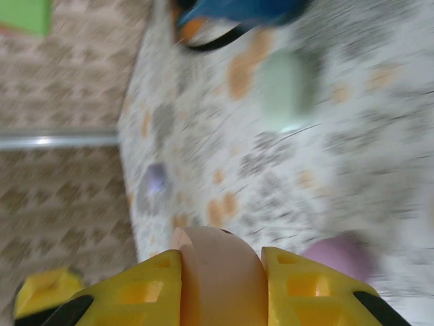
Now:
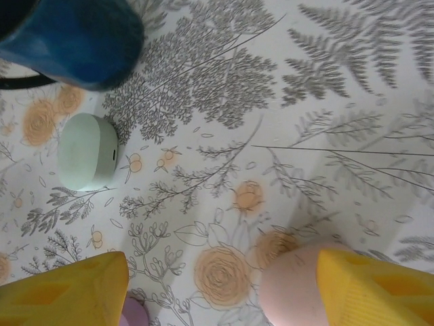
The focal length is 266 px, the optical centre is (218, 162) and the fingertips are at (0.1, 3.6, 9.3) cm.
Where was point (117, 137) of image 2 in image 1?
[309, 71]
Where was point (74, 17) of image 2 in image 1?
out of view
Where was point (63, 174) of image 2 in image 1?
[265, 118]
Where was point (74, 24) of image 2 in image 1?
out of view
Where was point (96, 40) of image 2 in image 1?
out of view
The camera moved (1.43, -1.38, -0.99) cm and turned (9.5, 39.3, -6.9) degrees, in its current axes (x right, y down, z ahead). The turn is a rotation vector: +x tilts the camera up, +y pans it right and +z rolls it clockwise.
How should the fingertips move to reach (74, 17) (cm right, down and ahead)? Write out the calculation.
In image 1: out of view, so can't triangulate
Depth ≈ 15.6 cm
Right of the camera ≈ -8.6 cm
Down from the camera ≈ -8.6 cm
From the fingertips = (right, down, depth) - fingertips = (-8.6, -8.6, 15.6) - (0.1, 3.6, 9.3) = (-8.7, -12.2, 6.3) cm
If I closed now, would that point be between the fingertips? no
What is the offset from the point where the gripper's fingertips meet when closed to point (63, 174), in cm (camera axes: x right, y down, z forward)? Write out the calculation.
In image 1: (265, 118)
Lens distortion: small
Without the rotation = (265, 118) rotated by (-9.5, -39.3, 6.9) degrees = (73, 156)
Parallax in y = 156 - 174 = -18 px
Pixels from centre = 156 - 162 = -6 px
Depth = (focal length × move down - pixels from centre × move ahead) / parallax = (266 × (-1.38) - (-6) × (-0.99)) / (-18) = (-367.08 - 5.94) / (-18) = -373.02 / (-18) = 20.7 cm
Right of the camera ≈ -12.3 cm
Down from the camera ≈ 1.0 cm
From the fingertips = (right, down, depth) - fingertips = (-12.3, 1.0, 20.7) - (0.1, 3.6, 9.3) = (-12.4, -2.6, 11.4) cm
If I closed now, would that point be between the fingertips? no
